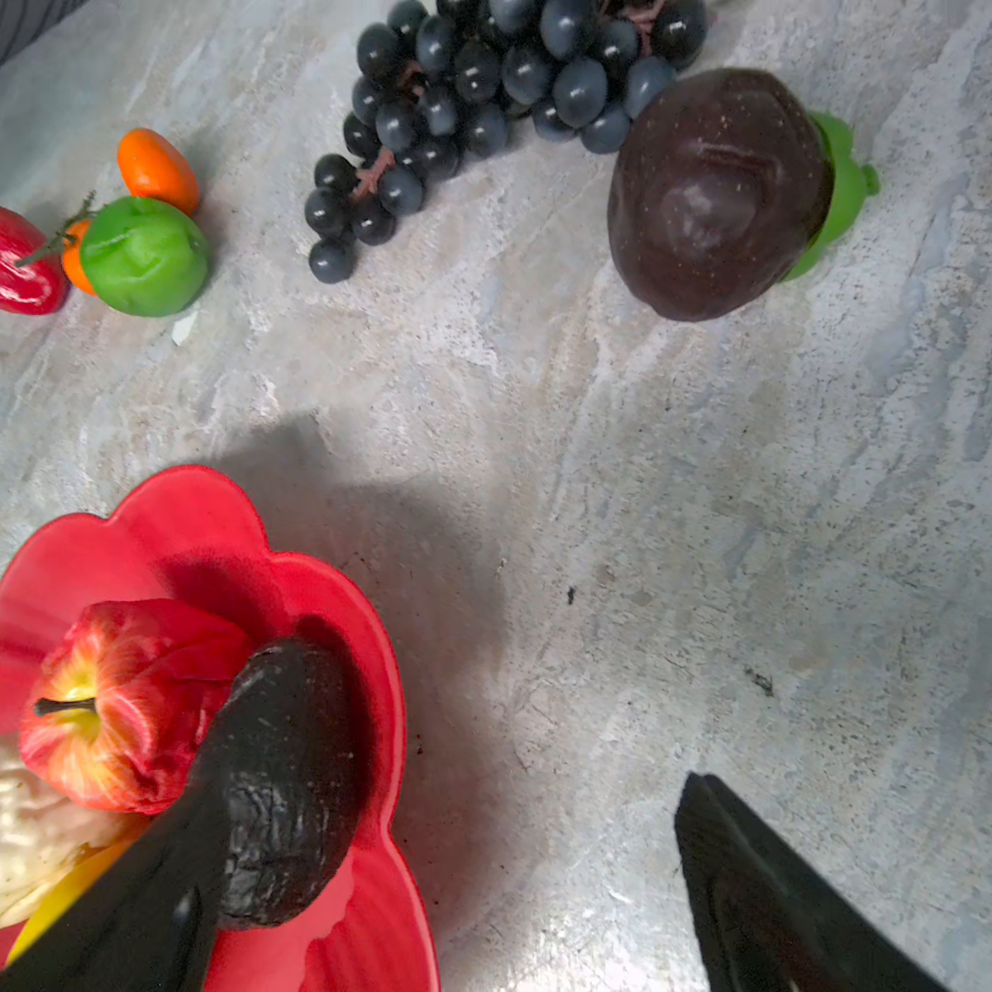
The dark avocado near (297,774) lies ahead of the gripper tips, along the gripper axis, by five centimetres.
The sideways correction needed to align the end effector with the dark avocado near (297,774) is four centimetres left.
